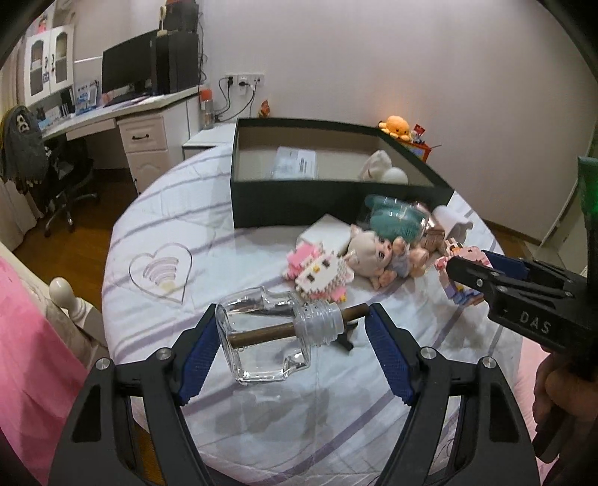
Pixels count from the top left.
<question>Is the spot at pixel (307,417) more distant from the camera than 4.5 centimeters?</question>
<answer>Yes.</answer>
<question>I'd like to know the distance between the spot at pixel (285,129) and the spot at pixel (127,282). A rough figure will do.</question>
<answer>34 centimeters.</answer>
<question>Judging from the image, how far is the spot at pixel (129,278) from the spot at pixel (478,194)? A rough figure will do.</question>
<answer>217 centimeters.</answer>
<question>Depth to the spot at pixel (478,194), please. A rough figure will do.</question>
<answer>143 centimeters.</answer>
<question>How far back from the lens is the spot at pixel (285,129)? A rough figure will do.</question>
<answer>37 centimeters.</answer>
<question>What's the depth to the spot at pixel (111,325)? A rough figure will do.</question>
<answer>14 centimeters.</answer>
<question>Give me the depth of the spot at pixel (129,278). A rough figure will do.</question>
<answer>16 centimeters.</answer>
